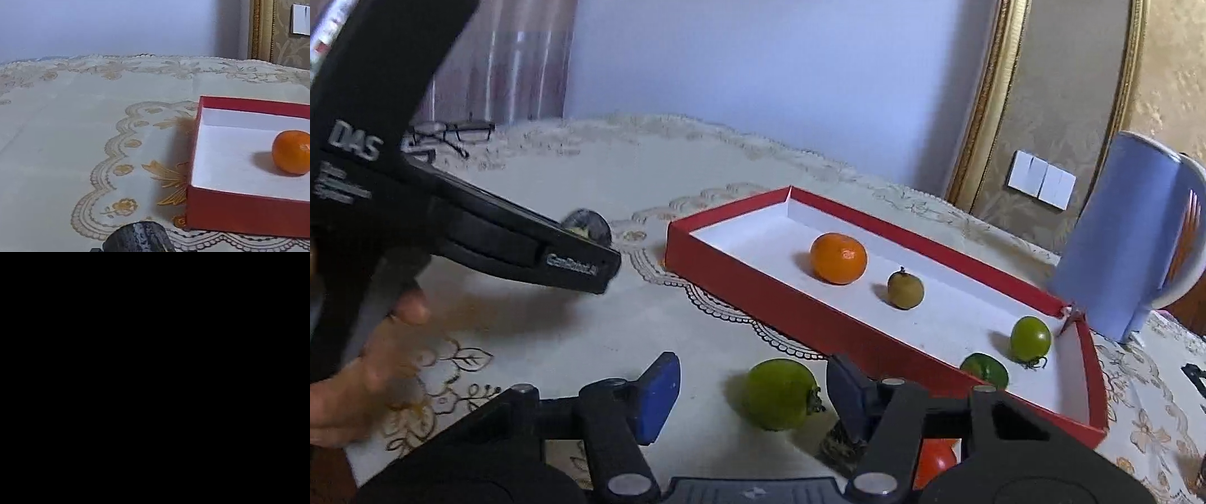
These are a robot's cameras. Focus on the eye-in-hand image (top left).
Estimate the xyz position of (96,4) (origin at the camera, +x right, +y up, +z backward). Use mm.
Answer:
(-172, 371, -945)

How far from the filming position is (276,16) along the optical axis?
2.922ft

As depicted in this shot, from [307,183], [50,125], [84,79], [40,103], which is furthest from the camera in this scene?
[84,79]

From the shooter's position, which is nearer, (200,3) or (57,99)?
(57,99)

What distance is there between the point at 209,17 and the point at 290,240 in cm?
87.6

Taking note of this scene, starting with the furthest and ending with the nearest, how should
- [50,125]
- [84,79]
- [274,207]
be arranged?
[84,79], [50,125], [274,207]

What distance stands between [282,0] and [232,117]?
0.682 m

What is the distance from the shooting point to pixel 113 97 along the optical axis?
47.7cm

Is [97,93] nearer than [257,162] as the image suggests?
No

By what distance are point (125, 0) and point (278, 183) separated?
2.700ft

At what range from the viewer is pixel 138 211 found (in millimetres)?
235

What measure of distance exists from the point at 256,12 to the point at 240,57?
163mm

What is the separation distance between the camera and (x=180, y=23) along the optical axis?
98.0cm

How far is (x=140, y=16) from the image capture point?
96.6 cm

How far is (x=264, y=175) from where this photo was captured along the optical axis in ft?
0.920

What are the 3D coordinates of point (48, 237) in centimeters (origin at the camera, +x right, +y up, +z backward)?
(-7.3, -7.5, -21.0)

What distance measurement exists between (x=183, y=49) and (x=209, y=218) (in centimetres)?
85.5

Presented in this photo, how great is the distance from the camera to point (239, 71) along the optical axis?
620 millimetres

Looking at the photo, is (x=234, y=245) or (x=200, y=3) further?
(x=200, y=3)

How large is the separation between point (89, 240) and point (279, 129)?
0.829 feet

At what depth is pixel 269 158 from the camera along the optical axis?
30.6 centimetres

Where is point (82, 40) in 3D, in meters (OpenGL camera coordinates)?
(-0.220, 0.267, -0.981)

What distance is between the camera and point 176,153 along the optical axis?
0.316 meters
